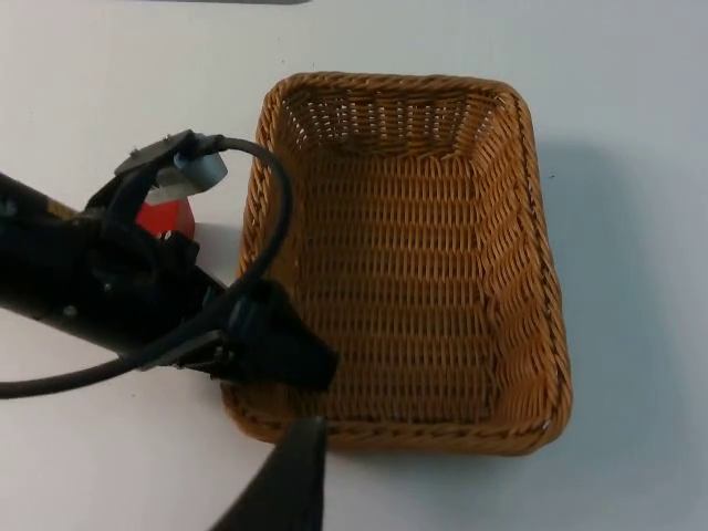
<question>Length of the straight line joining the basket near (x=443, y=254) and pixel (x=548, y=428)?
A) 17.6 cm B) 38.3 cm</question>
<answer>A) 17.6 cm</answer>
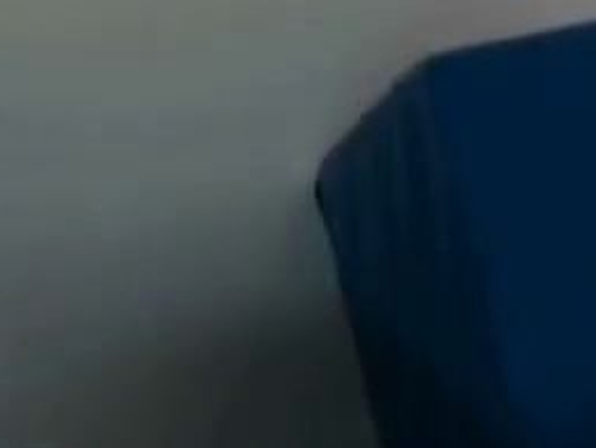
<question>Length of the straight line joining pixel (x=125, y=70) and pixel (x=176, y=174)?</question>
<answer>1.4 cm</answer>
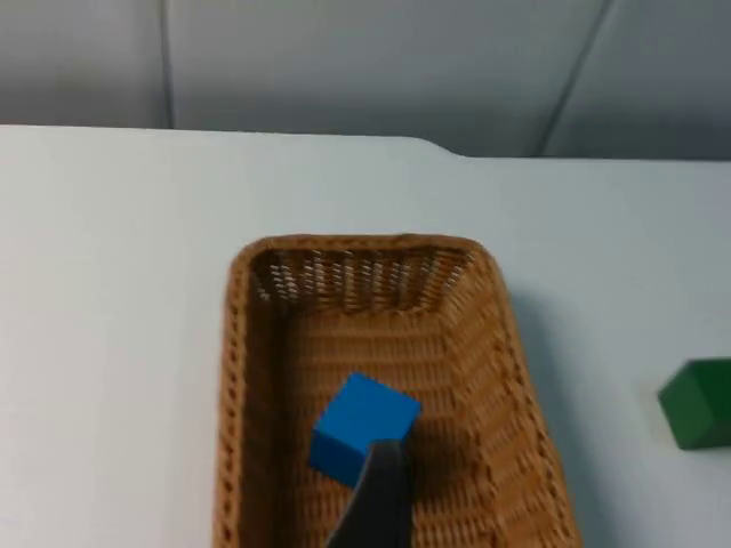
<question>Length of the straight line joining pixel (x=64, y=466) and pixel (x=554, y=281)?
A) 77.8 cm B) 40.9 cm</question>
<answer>B) 40.9 cm</answer>
